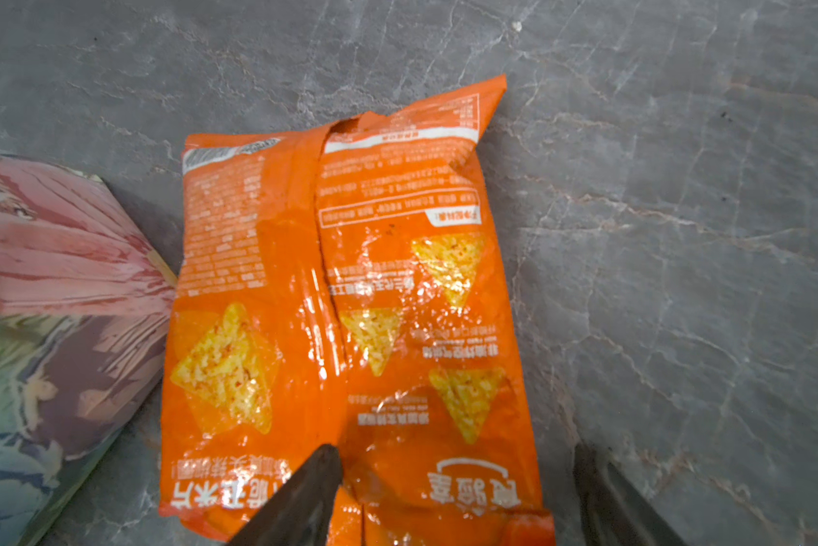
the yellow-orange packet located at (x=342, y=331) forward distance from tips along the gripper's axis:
1.7 centimeters.
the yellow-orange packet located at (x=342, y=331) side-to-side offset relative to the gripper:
3.1 centimeters to the left.
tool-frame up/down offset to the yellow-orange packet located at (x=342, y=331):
3.2 centimeters up.
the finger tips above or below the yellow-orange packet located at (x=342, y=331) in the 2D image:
Below.
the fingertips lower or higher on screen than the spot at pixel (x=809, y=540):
Higher.
